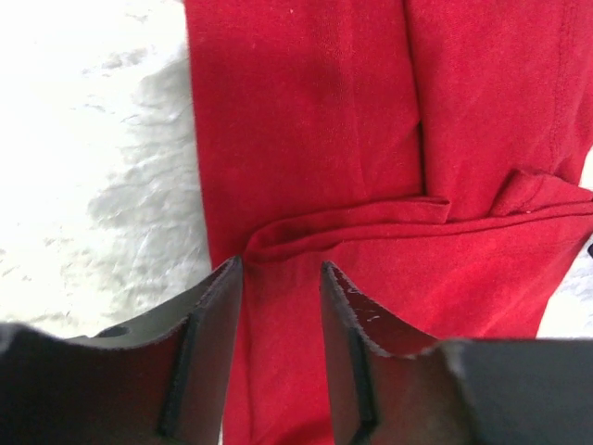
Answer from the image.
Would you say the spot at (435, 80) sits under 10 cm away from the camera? Nope.
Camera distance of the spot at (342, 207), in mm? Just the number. 172
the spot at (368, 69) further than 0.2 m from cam Nope.
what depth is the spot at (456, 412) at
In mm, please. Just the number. 32
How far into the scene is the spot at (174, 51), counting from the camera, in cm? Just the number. 12.7
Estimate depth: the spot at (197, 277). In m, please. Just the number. 0.171
